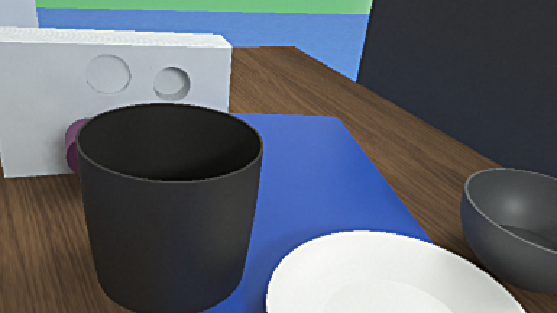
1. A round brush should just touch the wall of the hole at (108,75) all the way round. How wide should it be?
31 millimetres
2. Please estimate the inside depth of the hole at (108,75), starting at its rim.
6 millimetres
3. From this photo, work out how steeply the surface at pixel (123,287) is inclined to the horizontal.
85 degrees
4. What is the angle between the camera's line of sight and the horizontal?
26 degrees
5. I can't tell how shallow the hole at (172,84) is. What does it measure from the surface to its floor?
17 millimetres
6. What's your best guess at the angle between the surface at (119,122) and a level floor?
90 degrees
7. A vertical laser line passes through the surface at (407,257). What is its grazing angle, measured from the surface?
67 degrees
